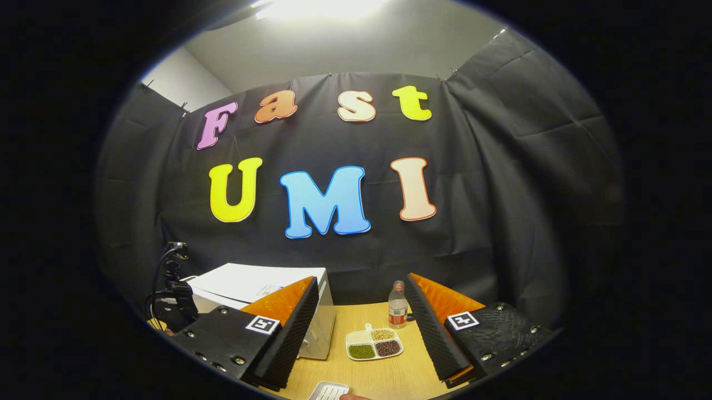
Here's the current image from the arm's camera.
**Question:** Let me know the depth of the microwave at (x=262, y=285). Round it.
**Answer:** Roughly 15 inches

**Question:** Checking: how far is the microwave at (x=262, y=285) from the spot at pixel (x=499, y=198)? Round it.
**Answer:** Roughly 36 inches

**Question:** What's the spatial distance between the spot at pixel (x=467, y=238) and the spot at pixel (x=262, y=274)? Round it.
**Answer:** Roughly 32 inches

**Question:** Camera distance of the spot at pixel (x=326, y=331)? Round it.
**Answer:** Roughly 14 inches

